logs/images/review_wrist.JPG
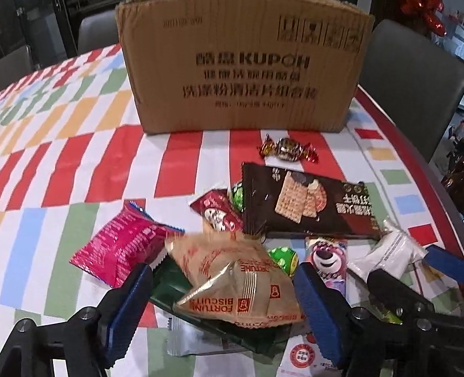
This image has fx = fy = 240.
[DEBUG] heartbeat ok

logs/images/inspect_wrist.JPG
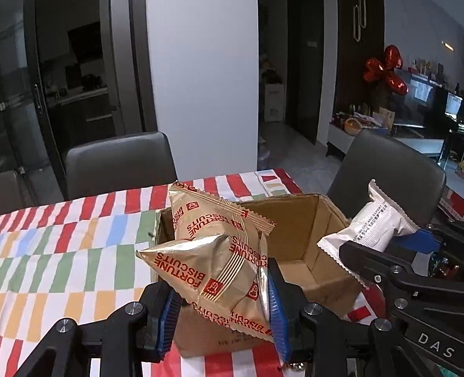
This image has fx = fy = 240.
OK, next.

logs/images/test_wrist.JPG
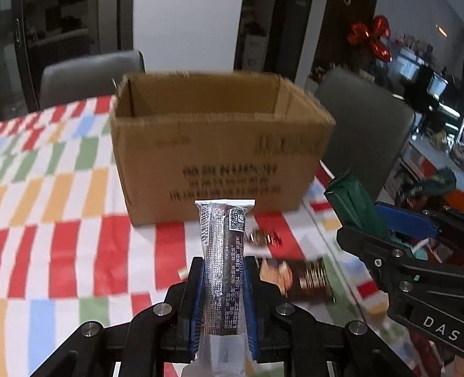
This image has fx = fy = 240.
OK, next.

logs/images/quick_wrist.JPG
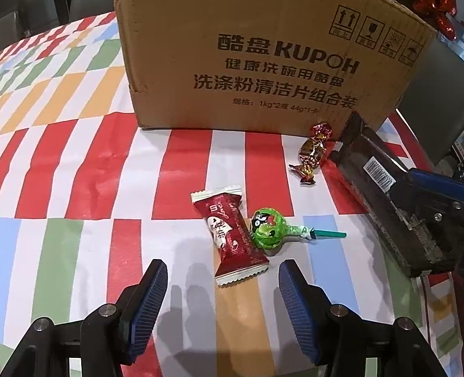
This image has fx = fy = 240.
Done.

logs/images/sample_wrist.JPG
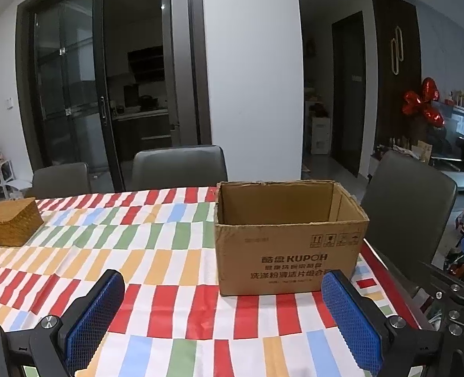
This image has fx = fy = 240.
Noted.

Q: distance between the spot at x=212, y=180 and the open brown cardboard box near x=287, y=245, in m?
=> ~0.612 m.
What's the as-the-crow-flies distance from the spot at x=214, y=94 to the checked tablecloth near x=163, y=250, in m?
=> ~1.142 m.
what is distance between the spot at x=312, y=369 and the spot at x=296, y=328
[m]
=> ~0.076 m.
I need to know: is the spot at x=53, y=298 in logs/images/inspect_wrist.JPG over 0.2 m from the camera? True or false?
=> True.
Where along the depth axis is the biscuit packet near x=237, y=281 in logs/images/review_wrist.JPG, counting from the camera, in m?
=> ~0.099 m.
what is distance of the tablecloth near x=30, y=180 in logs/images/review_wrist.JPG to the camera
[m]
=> ~0.221 m.
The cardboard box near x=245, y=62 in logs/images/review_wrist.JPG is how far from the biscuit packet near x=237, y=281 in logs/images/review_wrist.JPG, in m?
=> ~0.181 m.
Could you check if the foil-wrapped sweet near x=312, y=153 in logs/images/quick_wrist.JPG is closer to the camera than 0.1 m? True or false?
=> False.
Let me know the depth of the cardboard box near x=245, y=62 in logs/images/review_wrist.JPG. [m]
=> ~0.195 m.
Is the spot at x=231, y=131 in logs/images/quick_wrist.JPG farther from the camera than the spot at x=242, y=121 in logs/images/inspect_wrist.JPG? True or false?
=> False.
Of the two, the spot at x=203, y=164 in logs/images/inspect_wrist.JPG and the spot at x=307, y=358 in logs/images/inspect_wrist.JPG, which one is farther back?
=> The spot at x=203, y=164 in logs/images/inspect_wrist.JPG.
